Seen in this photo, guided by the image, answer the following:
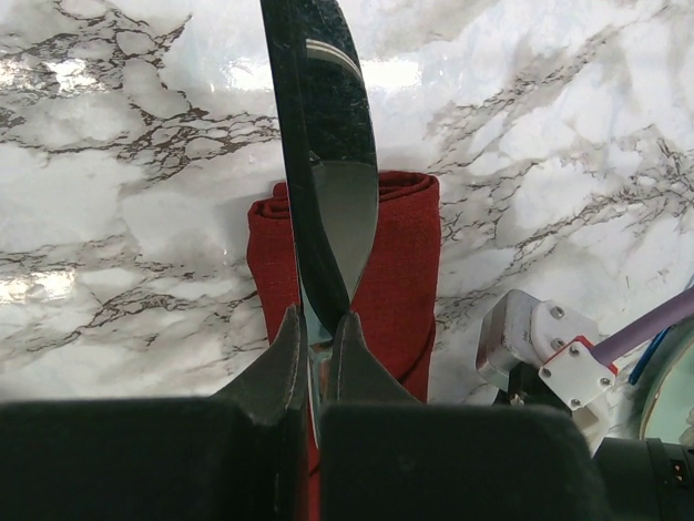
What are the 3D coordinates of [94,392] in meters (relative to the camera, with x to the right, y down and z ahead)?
(-0.118, 0.062, 0.201)

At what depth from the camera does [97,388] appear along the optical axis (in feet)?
0.66

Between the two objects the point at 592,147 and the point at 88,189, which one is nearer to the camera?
the point at 88,189

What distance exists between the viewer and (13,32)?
148mm

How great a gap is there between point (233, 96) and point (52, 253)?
0.319ft

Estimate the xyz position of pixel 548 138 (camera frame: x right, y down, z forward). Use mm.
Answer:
(117, -72, 253)

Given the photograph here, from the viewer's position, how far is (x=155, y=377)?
0.689 feet

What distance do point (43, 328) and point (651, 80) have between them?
0.36m

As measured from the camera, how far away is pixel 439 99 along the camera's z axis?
0.713ft

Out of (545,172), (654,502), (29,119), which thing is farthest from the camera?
(545,172)

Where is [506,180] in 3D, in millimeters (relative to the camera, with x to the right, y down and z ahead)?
(92, -47, 251)

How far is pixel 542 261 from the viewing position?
28.7 centimetres

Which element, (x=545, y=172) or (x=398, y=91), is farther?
(x=545, y=172)

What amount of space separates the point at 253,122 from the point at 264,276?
0.07 m

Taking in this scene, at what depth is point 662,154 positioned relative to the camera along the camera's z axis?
0.973 feet

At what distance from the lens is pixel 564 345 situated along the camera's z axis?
0.544 feet

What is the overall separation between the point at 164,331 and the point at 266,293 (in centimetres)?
5.5

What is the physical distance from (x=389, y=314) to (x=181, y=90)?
13.1cm

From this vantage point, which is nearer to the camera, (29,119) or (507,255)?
(29,119)

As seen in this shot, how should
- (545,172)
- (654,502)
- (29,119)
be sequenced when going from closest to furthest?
(29,119) < (654,502) < (545,172)

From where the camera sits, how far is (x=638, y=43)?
0.26 m

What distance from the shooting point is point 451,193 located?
240 mm

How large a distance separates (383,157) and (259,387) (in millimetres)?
158
